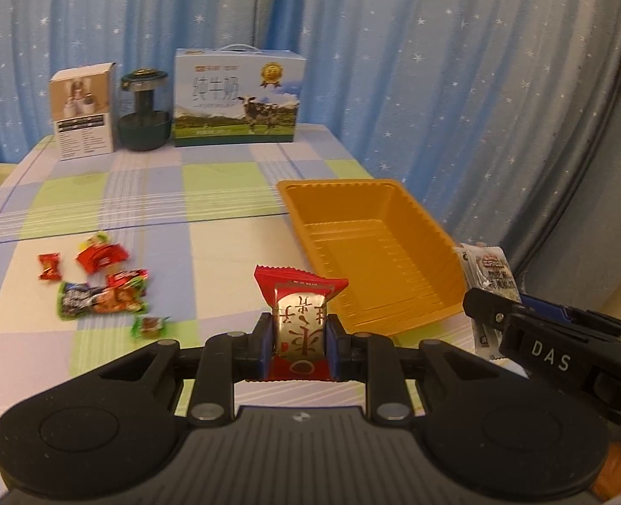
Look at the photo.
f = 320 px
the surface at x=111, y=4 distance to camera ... 55.7 cm
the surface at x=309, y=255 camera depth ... 35.1 cm
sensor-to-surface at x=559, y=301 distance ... 93.6 cm
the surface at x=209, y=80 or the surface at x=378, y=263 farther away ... the surface at x=209, y=80
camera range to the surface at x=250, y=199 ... 51.8 cm
